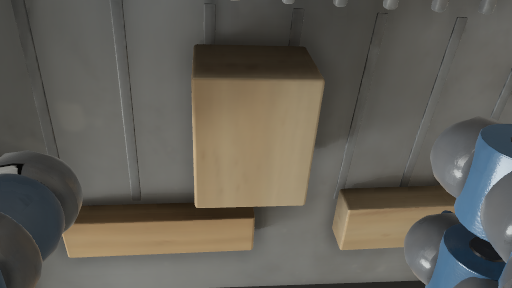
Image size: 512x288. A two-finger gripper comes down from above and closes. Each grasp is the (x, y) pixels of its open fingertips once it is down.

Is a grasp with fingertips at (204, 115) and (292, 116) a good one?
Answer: No

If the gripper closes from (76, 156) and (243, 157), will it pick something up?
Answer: No

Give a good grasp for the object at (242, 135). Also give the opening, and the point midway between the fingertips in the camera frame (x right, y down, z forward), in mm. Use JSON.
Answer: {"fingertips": [[161, 116], [331, 115]], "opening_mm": 63, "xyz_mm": [-3, -10, 152]}

